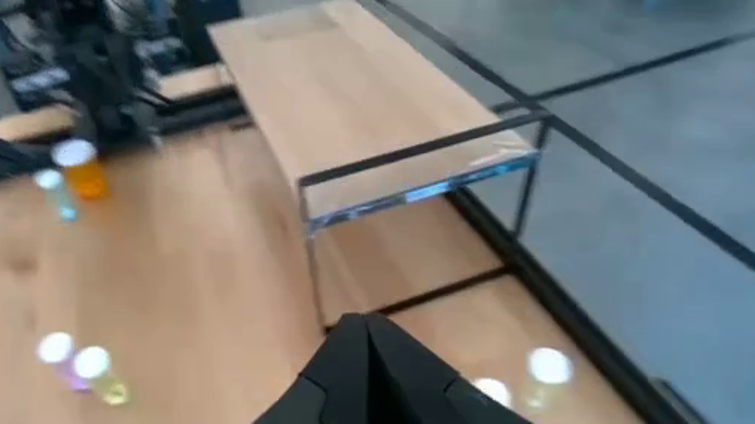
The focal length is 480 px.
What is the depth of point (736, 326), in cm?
130.6
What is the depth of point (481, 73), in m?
2.42
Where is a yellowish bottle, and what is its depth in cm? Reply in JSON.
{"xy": [94, 362], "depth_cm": 38.9}
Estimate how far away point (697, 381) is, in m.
1.21
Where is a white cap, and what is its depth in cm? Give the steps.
Pixel: (550, 365)
Endpoints: (529, 365), (572, 365)
Size in pixels = 572 − 529 = 43 px
Real size ≈ 3.2 cm
Distance from the camera = focal length × real size ÷ size in pixels = 480 × 3.2 ÷ 43 = 35.7 cm
